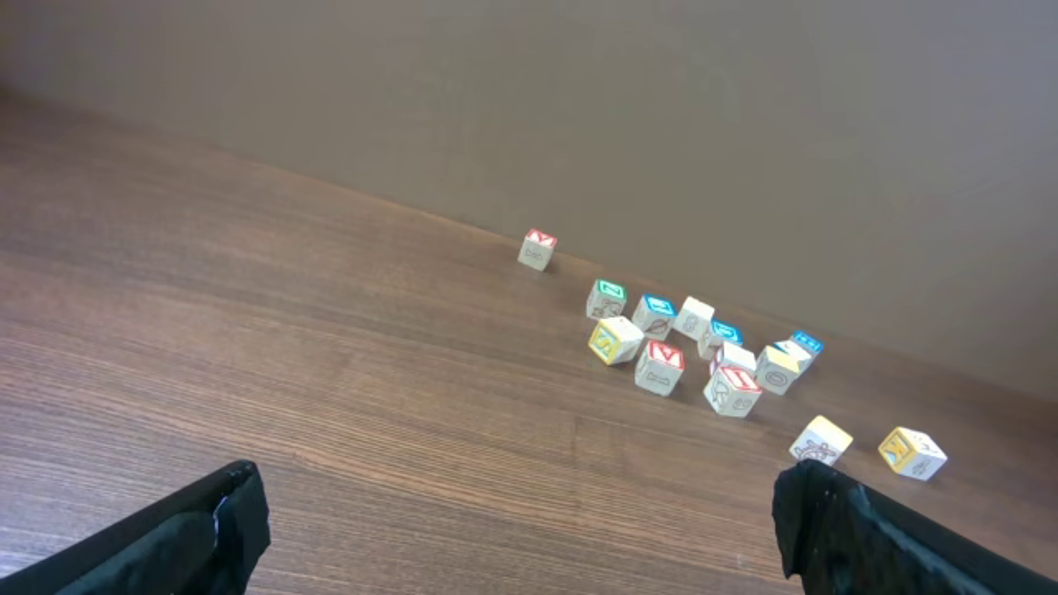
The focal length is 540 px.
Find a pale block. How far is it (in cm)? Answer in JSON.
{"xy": [913, 455], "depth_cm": 44.5}
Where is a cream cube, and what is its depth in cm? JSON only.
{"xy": [824, 440], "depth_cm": 41.3}
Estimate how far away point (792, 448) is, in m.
0.431
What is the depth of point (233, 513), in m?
0.085
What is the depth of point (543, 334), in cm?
46.6
